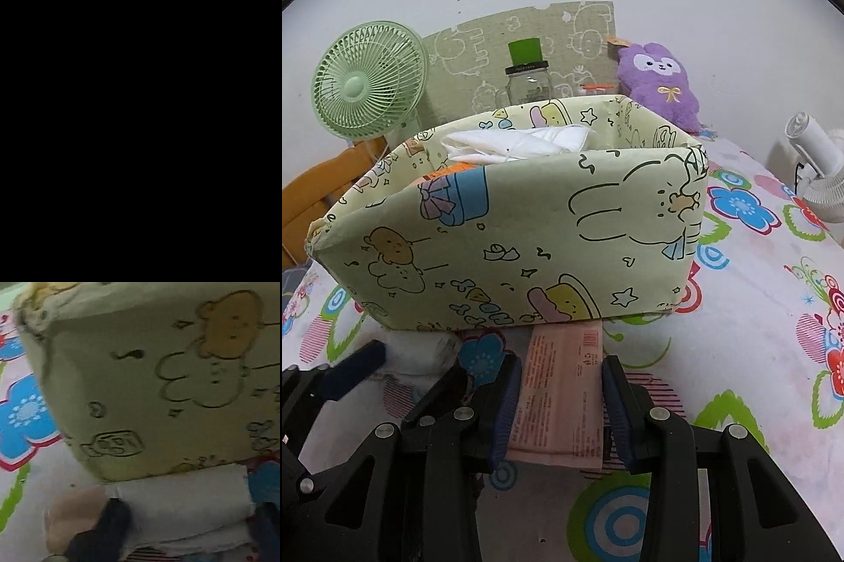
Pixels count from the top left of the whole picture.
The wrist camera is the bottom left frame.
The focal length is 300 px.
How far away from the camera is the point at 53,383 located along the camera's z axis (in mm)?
88

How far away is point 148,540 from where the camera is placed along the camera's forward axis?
4.60 inches

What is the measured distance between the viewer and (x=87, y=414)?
98 mm

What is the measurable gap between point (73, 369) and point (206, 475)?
67 millimetres

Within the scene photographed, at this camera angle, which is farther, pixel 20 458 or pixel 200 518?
pixel 20 458

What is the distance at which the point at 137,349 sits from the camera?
8.3 cm

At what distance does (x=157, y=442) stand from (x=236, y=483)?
0.114 ft

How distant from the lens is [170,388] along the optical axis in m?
0.095

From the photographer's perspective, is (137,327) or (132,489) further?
(132,489)

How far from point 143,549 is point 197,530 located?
0.027m

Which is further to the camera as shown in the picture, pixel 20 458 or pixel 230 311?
pixel 20 458

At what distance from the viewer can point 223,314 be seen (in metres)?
0.078

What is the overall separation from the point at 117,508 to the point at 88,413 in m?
0.037

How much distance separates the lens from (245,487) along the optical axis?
0.355 feet

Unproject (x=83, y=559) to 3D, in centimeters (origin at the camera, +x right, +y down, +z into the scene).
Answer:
(-1.7, 3.9, 8.0)

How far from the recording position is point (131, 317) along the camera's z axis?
0.074 meters

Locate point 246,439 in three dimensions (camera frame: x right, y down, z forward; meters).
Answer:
(0.045, 0.007, 0.121)
